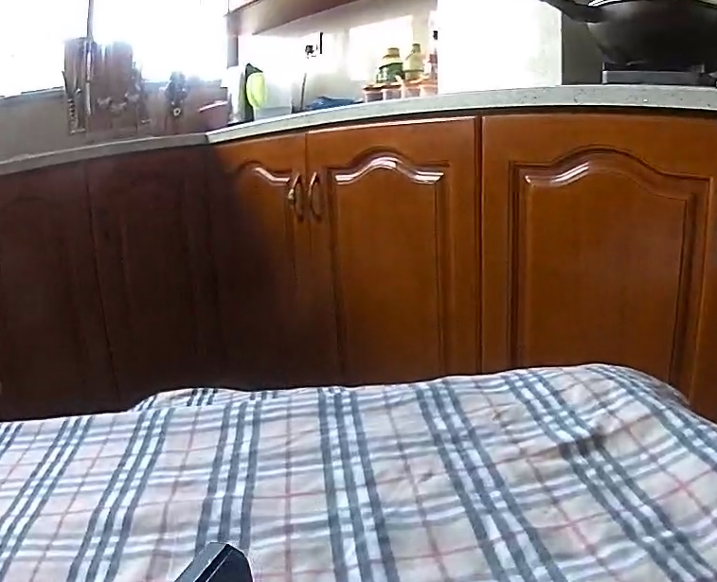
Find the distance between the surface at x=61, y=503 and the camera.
0.348 m

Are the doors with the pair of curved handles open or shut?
They are shut.

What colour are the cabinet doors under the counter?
Orange-brown

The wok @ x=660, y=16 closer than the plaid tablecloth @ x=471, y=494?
nope

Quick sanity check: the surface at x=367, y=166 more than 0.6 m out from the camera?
yep

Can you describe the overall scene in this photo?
The photo shows a kitchen with a countertop running along the back and bright light coming in at the upper left. Cooking items and containers sit on the counter above a row of cabinets. A patterned cloth covers the surface in the foreground.

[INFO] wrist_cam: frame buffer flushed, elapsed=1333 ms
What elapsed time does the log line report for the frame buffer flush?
The log line reports an elapsed time of 1333 ms.

